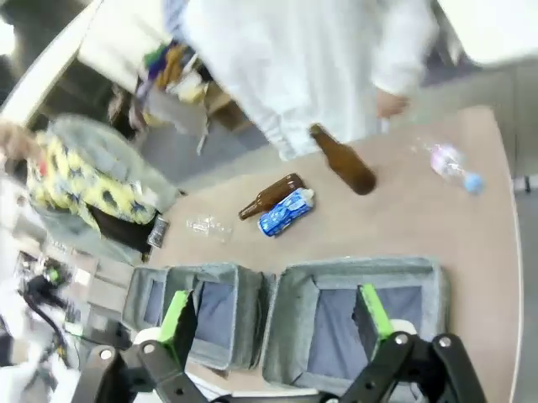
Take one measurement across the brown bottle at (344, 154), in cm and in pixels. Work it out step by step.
True size ≈ 5.3 cm
Opposite edges: (331, 168), (352, 147)
Size in pixels = √((352 − 331)² + (168 − 147)²) = 30 px
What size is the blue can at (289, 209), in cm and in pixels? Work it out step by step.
True size ≈ 14.5 cm
Opposite edges: (261, 231), (313, 192)
Size in pixels = √((313 − 261)² + (231 − 192)²) = 65 px
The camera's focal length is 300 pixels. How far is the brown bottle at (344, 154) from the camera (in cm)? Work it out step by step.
Distance from the camera = focal length × true size / size in pixels = 300 × 5.3 / 30 = 53.0 cm
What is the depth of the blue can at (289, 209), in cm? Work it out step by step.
Distance from the camera = focal length × true size / size in pixels = 300 × 14.5 / 65 = 66.9 cm
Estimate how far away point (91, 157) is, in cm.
108.8
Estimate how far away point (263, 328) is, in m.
0.605
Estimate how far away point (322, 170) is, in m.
0.697
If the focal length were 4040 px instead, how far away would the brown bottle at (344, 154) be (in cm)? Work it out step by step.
Distance from the camera = focal length × true size / size in pixels = 4040 × 5.3 / 30 = 713.7 cm
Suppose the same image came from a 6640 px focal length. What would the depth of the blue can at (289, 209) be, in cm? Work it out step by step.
Distance from the camera = focal length × true size / size in pixels = 6640 × 14.5 / 65 = 1481.2 cm
